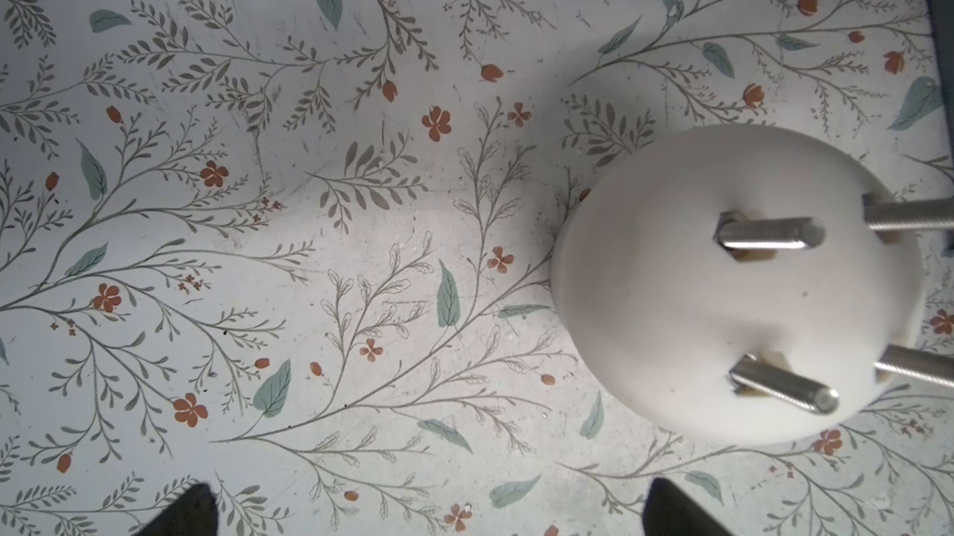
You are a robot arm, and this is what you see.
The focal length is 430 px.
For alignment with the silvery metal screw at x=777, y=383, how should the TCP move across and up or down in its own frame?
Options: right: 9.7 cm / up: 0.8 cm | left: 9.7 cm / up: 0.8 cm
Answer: right: 9.7 cm / up: 0.8 cm
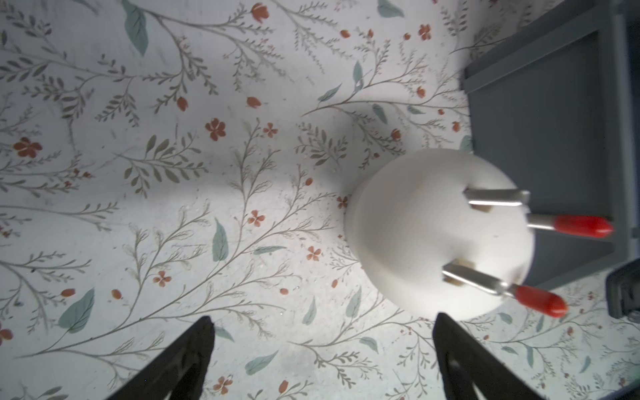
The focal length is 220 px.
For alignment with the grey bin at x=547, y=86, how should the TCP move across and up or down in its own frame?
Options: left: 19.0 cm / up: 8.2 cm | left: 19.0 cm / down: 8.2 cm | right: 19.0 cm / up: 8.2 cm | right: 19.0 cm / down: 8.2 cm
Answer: right: 19.0 cm / up: 8.2 cm
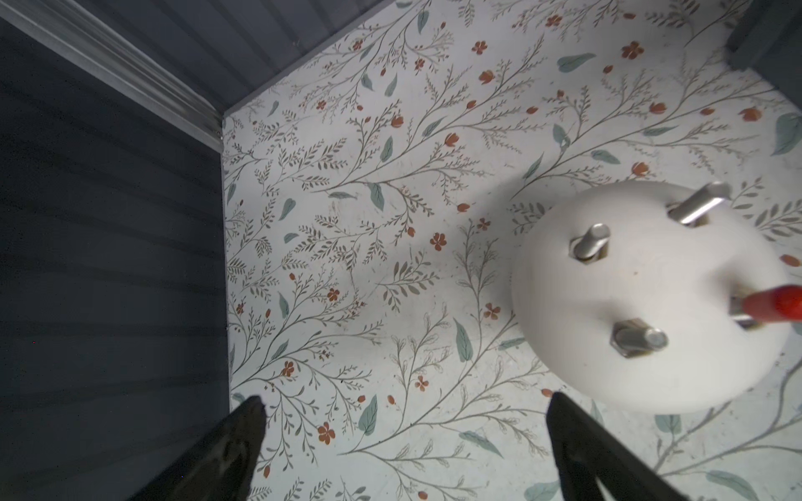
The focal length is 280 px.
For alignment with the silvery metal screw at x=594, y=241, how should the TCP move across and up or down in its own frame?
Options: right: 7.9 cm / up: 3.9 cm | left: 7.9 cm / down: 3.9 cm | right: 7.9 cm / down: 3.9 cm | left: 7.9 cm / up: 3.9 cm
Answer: right: 7.9 cm / up: 3.9 cm
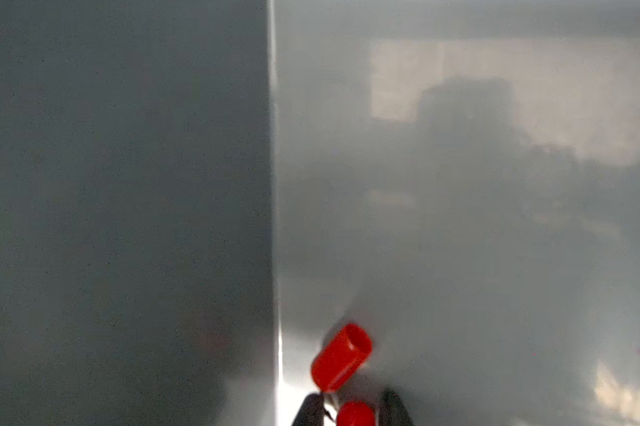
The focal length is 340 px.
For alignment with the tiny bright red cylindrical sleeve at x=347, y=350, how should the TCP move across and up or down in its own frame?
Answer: left: 0.3 cm / up: 1.8 cm
